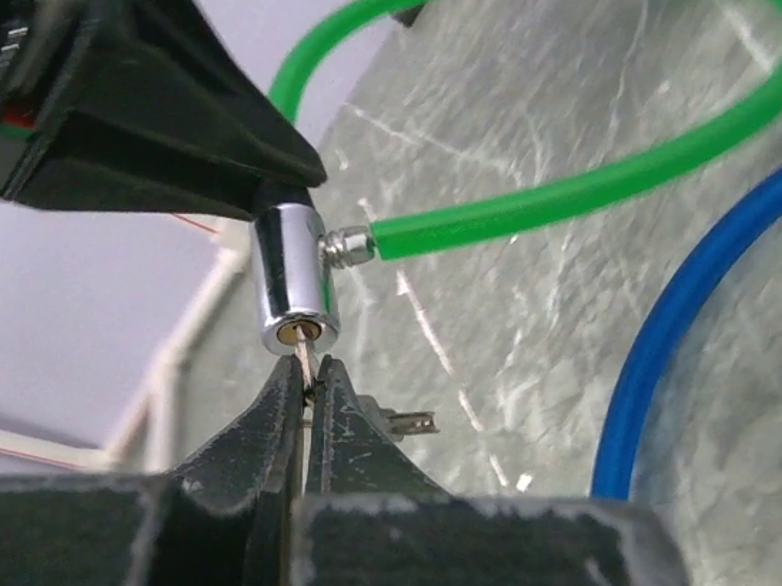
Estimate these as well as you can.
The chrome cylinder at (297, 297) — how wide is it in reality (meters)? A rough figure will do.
~0.02 m
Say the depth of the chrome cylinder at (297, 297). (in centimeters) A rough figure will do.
~16 cm
